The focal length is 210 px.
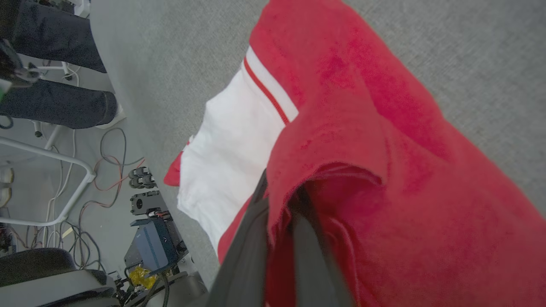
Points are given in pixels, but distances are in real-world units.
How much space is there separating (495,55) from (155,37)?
25.8 cm

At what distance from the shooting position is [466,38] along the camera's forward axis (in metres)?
0.092

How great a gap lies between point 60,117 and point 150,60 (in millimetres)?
849

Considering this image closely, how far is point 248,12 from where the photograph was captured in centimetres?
15.0

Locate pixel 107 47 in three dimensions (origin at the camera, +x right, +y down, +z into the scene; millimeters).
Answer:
(-221, -143, 274)

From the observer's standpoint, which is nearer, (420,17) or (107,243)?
(420,17)

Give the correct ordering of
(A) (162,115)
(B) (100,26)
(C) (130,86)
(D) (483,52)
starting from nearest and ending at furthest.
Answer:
1. (D) (483,52)
2. (A) (162,115)
3. (C) (130,86)
4. (B) (100,26)

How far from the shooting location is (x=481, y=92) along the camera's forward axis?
3.50 inches

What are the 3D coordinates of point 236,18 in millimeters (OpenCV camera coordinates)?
(-26, -101, 155)

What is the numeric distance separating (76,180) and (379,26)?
138.2 centimetres

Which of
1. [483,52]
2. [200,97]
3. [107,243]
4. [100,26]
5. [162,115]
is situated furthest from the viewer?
[107,243]

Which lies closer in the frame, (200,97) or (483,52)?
(483,52)

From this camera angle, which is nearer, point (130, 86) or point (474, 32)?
point (474, 32)

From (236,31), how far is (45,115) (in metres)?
0.978

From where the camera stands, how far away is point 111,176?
0.918 m

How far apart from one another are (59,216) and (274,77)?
1.535m

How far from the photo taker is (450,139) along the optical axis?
94mm

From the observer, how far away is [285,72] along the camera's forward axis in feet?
0.400

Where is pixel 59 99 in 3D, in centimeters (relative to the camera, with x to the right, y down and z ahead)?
(-76.9, -19.6, 73.1)

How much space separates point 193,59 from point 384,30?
14.4 cm

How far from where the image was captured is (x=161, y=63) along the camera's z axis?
0.200 m

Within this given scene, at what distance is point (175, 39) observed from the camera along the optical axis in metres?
0.189

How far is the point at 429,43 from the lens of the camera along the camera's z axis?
9.9 centimetres
